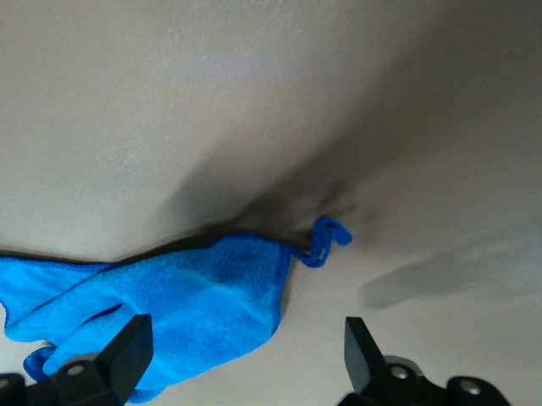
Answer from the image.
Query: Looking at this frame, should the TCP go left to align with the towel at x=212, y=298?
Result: yep
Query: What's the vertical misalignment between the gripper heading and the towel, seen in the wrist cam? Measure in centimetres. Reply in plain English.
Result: To line the gripper up with the towel in its own frame, it must move 0.7 centimeters up.
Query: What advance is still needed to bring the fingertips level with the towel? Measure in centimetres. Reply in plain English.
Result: Looking down the gripper's axis, the fingertips are behind the towel by 1.5 centimeters.
